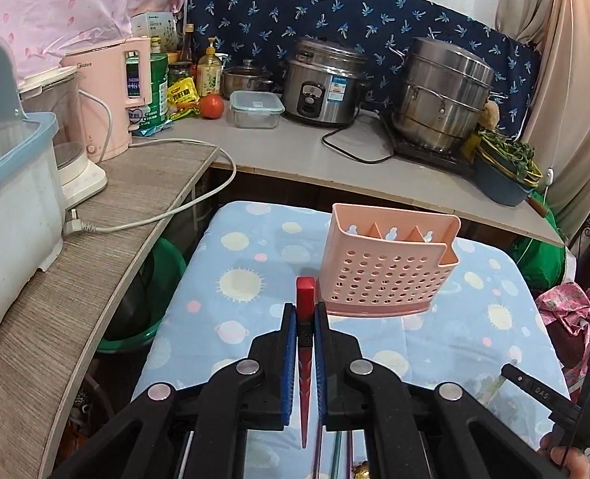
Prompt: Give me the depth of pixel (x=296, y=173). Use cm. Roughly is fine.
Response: 60

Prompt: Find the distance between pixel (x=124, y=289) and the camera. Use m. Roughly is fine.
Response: 0.31

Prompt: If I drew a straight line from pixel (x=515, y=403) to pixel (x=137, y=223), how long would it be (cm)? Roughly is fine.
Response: 62

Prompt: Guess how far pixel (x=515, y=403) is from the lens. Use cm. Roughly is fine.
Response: 28

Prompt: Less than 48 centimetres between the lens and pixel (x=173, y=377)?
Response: yep

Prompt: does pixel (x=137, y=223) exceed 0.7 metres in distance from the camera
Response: nope

